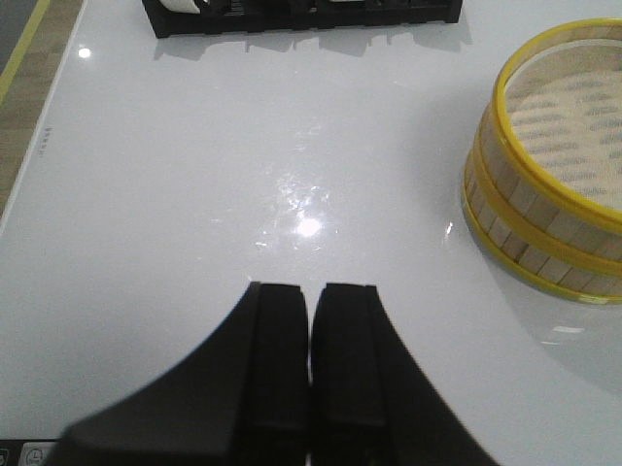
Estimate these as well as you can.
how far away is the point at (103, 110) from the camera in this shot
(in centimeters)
58.2 cm.
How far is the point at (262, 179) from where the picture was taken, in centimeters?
51.1 cm.
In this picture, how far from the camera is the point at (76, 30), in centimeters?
66.5 cm.
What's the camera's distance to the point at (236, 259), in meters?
0.463 m.
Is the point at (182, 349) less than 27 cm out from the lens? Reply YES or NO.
NO.
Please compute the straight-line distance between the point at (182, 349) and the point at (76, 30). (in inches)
19.5 in.
